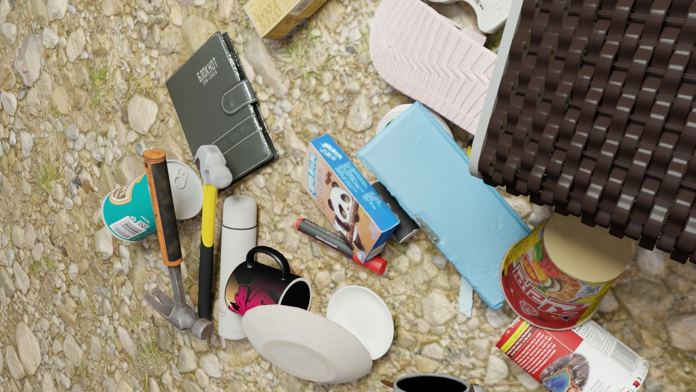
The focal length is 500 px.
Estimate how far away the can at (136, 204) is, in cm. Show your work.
Edges: (107, 228), (199, 177)
Actual size ~ 17.5 cm
Apparent size = sqrt((199 - 107)**2 + (228 - 177)**2) = 105 px
Depth = focal length * actual size / apparent size = 500 * 17.5 / 105 = 83.3 cm
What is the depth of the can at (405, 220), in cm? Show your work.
Edges: (371, 184), (412, 235)
Actual size ~ 8.4 cm
Apparent size = sqrt((412 - 371)**2 + (235 - 184)**2) = 65 px
Depth = focal length * actual size / apparent size = 500 * 8.4 / 65 = 64.6 cm
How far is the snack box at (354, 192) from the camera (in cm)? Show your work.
Edges: (307, 148), (384, 245)
Actual size ~ 15.9 cm
Apparent size = sqrt((384 - 307)**2 + (245 - 148)**2) = 124 px
Depth = focal length * actual size / apparent size = 500 * 15.9 / 124 = 64.1 cm
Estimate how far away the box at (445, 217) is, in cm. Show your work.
Edges: (365, 145), (503, 304)
Actual size ~ 23.4 cm
Apparent size = sqrt((503 - 365)**2 + (304 - 145)**2) = 211 px
Depth = focal length * actual size / apparent size = 500 * 23.4 / 211 = 55.5 cm
